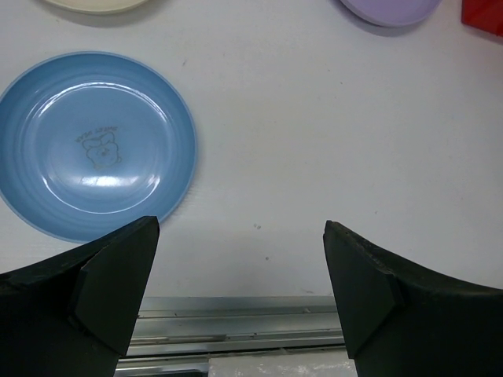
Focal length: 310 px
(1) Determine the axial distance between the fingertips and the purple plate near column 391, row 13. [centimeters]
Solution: 39.1 centimetres
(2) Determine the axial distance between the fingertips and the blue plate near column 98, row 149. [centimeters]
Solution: 15.9 centimetres
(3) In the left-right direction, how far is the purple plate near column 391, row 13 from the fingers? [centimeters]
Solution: 20.2 centimetres right
